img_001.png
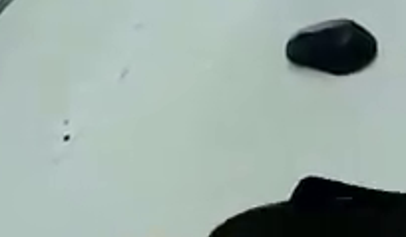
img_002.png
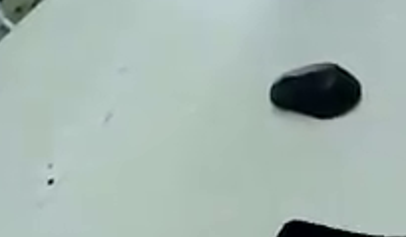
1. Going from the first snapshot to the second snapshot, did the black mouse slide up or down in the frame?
down
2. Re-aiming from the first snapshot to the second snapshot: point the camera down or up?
up
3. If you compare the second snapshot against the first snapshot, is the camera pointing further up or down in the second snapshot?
up
